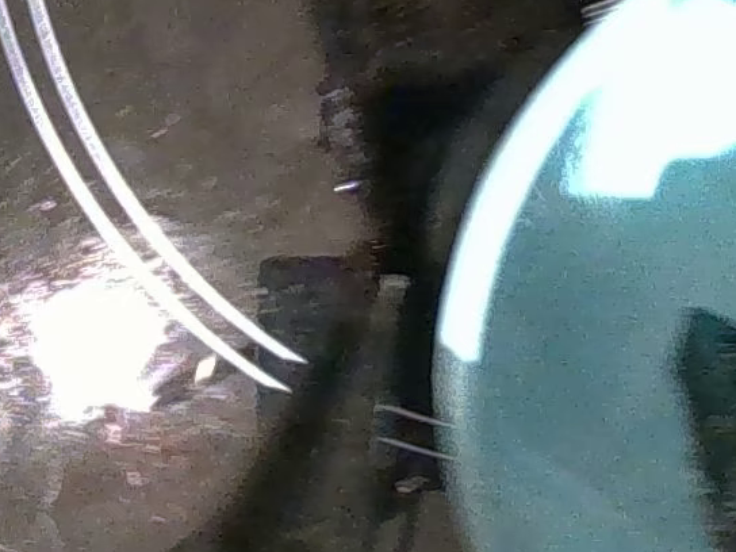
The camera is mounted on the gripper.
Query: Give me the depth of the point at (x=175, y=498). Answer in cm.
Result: 18.3 cm, roughly.
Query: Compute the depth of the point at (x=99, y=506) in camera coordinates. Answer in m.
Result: About 0.184 m from the camera.
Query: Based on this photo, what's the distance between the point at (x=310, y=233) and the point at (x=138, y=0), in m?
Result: The distance is about 0.051 m.
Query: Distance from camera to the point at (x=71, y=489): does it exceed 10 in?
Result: No.
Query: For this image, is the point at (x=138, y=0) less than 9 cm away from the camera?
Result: No.
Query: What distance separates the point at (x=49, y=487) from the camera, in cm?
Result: Looks like 18.3 cm.
